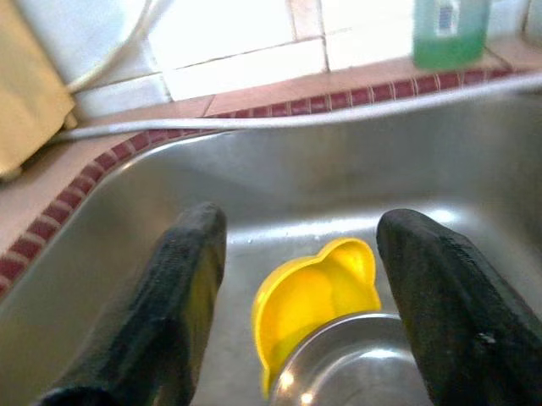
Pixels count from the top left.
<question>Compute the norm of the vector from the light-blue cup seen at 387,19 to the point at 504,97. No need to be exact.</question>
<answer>light-blue cup not found</answer>
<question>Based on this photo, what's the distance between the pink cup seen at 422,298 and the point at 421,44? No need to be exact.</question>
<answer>no pink cup in this image</answer>
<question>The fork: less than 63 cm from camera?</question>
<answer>no fork in view</answer>
<question>Is there a steel bowl in this image?</question>
<answer>yes</answer>
